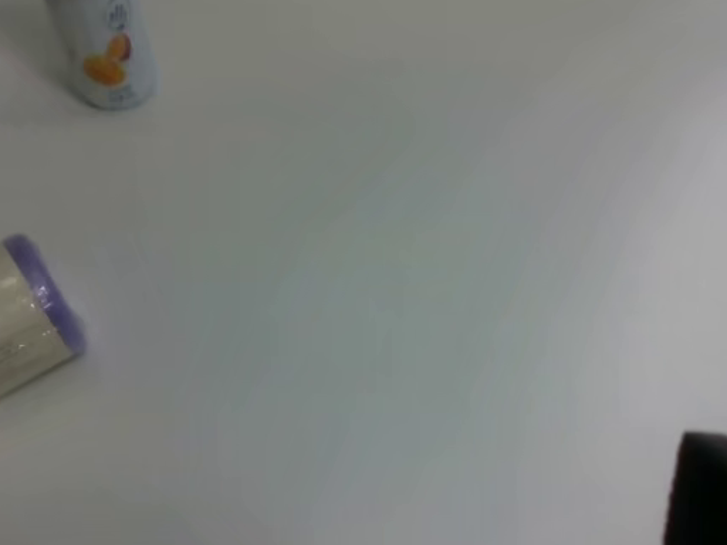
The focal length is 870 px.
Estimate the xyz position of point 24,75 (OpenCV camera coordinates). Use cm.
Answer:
(-21.3, -12.3, 56.1)

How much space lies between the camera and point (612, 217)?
480 mm

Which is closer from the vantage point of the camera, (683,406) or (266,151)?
(683,406)

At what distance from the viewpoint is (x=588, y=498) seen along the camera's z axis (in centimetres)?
38.7

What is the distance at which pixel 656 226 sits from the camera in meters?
0.476

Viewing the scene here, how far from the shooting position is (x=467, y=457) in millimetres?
400

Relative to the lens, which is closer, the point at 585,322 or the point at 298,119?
the point at 585,322

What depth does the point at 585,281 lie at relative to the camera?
457mm

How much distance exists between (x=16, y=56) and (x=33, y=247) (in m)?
0.211

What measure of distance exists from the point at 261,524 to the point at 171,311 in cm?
12.7

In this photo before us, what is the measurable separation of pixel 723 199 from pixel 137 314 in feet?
1.060

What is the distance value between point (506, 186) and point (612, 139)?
0.073 m

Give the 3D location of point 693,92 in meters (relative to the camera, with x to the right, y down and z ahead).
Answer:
(0.198, -0.108, 0.535)

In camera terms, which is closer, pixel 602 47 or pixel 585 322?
pixel 585 322

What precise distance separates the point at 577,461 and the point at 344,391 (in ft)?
0.375

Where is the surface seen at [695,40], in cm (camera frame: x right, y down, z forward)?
(20.9, -14.6, 56.2)

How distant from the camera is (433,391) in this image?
421 mm

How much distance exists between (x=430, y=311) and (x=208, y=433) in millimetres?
128

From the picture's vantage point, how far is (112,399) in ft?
1.392

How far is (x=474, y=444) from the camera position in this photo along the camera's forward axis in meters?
0.404

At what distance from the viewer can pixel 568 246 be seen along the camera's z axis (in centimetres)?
47.0
